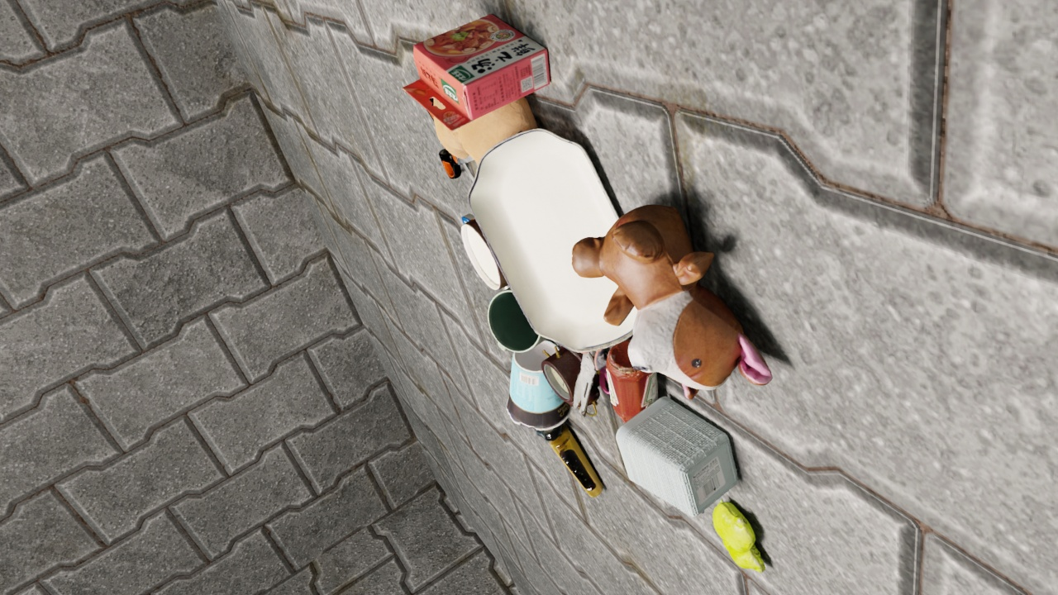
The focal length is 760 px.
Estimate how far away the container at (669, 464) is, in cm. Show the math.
Opposite edges: (624, 423), (729, 490)
Real size ≈ 14.8 cm
Size in pixels = √((729 - 624)² + (490 - 423)²) = 125 px
Distance = focal length · real size / size in pixels = 760 · 14.8 / 125 = 90.0 cm
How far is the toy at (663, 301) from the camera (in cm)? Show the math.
Opposite edges: (646, 205), (755, 385)
Real size ≈ 20.1 cm
Size in pixels = √((755 - 646)² + (385 - 205)²) = 210 px
Distance = focal length · real size / size in pixels = 760 · 20.1 / 210 = 72.7 cm
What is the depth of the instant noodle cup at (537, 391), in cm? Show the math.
Opposite edges: (540, 341), (540, 431)
Real size ≈ 14.6 cm
Size in pixels = 431 - 341 = 90 px
Distance = focal length · real size / size in pixels = 760 · 14.6 / 90 = 123.3 cm
